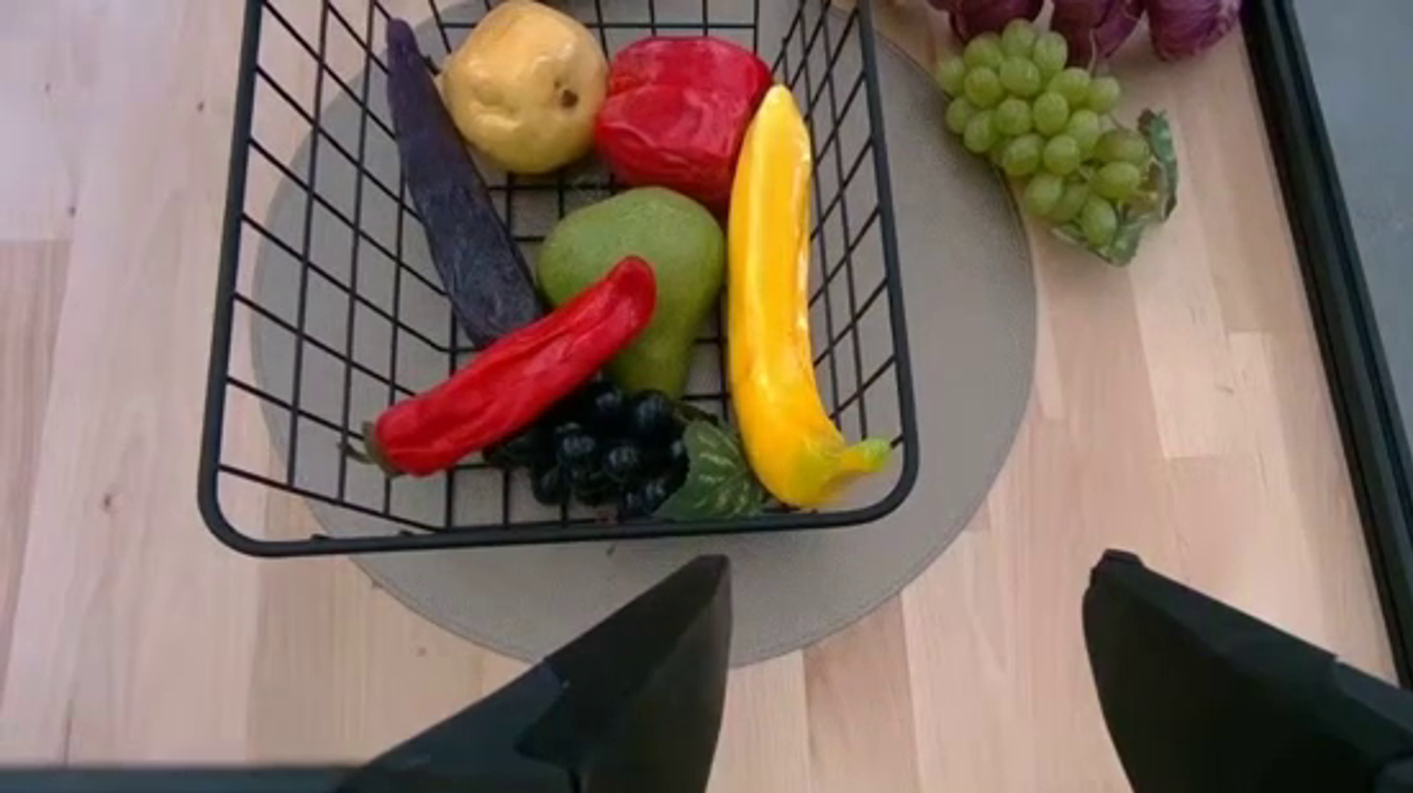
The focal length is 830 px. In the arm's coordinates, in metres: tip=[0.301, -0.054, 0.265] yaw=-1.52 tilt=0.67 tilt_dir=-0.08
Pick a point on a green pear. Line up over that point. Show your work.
Green pear: at (596, 242)
Spot straight below the gripper: (776, 684)
Offset right in the picture ~ -0.082 m
Offset up in the picture ~ 0.170 m
Picture right, in the arm's axes = (cos(yaw), sin(yaw)) = (cos(-1.52), sin(-1.52)) = (0.051, -0.999)
Picture up, in the arm's axes = (-sin(yaw), cos(yaw)) = (0.999, 0.051)
Move = offset right * picture right + offset up * picture up = -0.082 * (0.051, -0.999) + 0.170 * (0.999, 0.051) = (0.166, 0.091) m
New position = tip + move = (0.301, -0.054) + (0.166, 0.091) = (0.467, 0.037) m
Length of the move = sqrt(0.166**2 + 0.091**2) = 0.189 m
Already lined up (within 0.02 m)? 0.189 >= 0.02, so no
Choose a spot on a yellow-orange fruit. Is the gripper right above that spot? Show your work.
Yellow-orange fruit: at (519, 83)
Spot straight below the gripper: (776, 684)
Offset right in the picture ~ -0.122 m
Offset up in the picture ~ 0.250 m
Picture right, in the arm's axes = (cos(yaw), sin(yaw)) = (cos(-1.52), sin(-1.52)) = (0.051, -0.999)
Picture up, in the arm's axes = (-sin(yaw), cos(yaw)) = (0.999, 0.051)
Move = offset right * picture right + offset up * picture up = -0.122 * (0.051, -0.999) + 0.250 * (0.999, 0.051) = (0.244, 0.135) m
New position = tip + move = (0.301, -0.054) + (0.244, 0.135) = (0.545, 0.081) m
Length of the move = sqrt(0.244**2 + 0.135**2) = 0.279 m
Lined up (within 0.02 m)? 0.279 >= 0.02, so no
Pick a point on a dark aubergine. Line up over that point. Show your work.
Dark aubergine: at (450, 178)
Spot straight below the gripper: (776, 684)
Offset right in the picture ~ -0.148 m
Offset up in the picture ~ 0.205 m
Picture right, in the arm's axes = (cos(yaw), sin(yaw)) = (cos(-1.52), sin(-1.52)) = (0.051, -0.999)
Picture up, in the arm's axes = (-sin(yaw), cos(yaw)) = (0.999, 0.051)
Move = offset right * picture right + offset up * picture up = -0.148 * (0.051, -0.999) + 0.205 * (0.999, 0.051) = (0.197, 0.158) m
New position = tip + move = (0.301, -0.054) + (0.197, 0.158) = (0.498, 0.104) m
Length of the move = sqrt(0.197**2 + 0.158**2) = 0.253 m
Already lined up (within 0.02 m)? 0.253 >= 0.02, so no
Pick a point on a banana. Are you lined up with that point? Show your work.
Banana: at (770, 283)
Spot straight below the gripper: (776, 684)
Offset right in the picture ~ -0.010 m
Offset up in the picture ~ 0.155 m
Picture right, in the arm's axes = (cos(yaw), sin(yaw)) = (cos(-1.52), sin(-1.52)) = (0.051, -0.999)
Picture up, in the arm's axes = (-sin(yaw), cos(yaw)) = (0.999, 0.051)
Move = offset right * picture right + offset up * picture up = -0.010 * (0.051, -0.999) + 0.155 * (0.999, 0.051) = (0.154, 0.018) m
New position = tip + move = (0.301, -0.054) + (0.154, 0.018) = (0.455, -0.036) m
Length of the move = sqrt(0.154**2 + 0.018**2) = 0.155 m
Lined up (within 0.02 m)? 0.155 >= 0.02, so no
